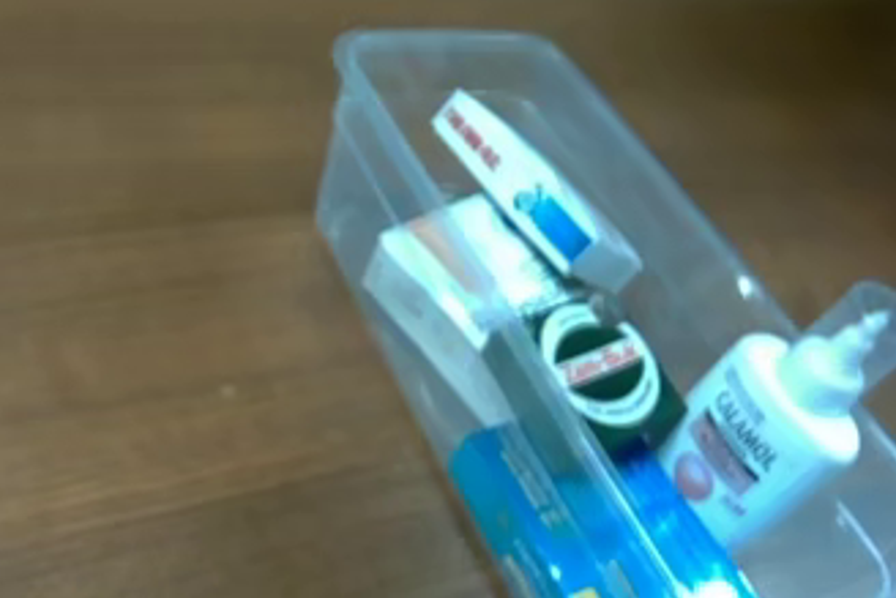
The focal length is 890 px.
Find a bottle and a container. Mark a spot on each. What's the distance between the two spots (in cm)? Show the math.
Bottle: at (768, 438), depth ≈ 33.6 cm
Container: at (872, 544), depth ≈ 34.0 cm
Offset in the image plane ≈ 6.0 cm
Depth offset = 34.0 - 33.6 = 0.4 cm
Straight-line distance = √(offset in the image plane² + depth offset²) = √(6.0² + 0.4²) = 6.0 cm
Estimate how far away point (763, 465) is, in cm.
34.1
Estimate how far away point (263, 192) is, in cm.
47.9
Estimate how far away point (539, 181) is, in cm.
41.7
